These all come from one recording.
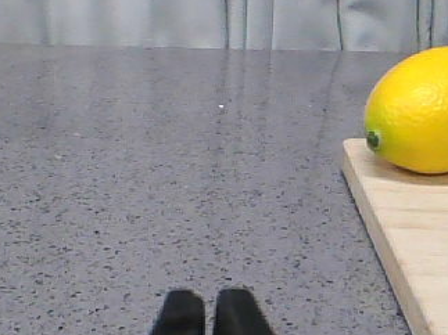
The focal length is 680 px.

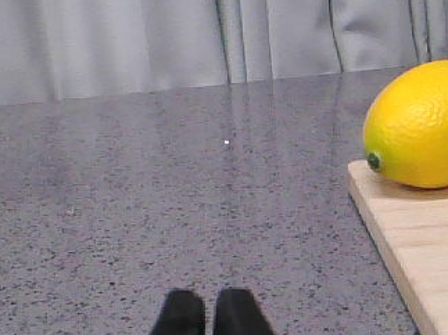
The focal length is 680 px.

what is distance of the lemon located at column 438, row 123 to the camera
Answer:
13.8 in
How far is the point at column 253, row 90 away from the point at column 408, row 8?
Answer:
7.3 in
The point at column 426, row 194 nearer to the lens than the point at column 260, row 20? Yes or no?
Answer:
Yes
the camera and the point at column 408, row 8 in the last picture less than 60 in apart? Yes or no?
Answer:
Yes
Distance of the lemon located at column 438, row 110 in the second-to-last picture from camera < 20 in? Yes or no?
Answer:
Yes
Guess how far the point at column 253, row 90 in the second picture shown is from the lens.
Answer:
27.7 in
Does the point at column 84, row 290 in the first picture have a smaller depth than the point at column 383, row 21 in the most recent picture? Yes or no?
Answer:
Yes
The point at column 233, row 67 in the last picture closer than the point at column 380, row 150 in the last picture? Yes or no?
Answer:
No
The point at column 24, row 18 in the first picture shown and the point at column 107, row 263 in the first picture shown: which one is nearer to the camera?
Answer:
The point at column 107, row 263 in the first picture shown
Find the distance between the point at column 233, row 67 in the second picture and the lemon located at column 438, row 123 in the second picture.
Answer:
16.3 in
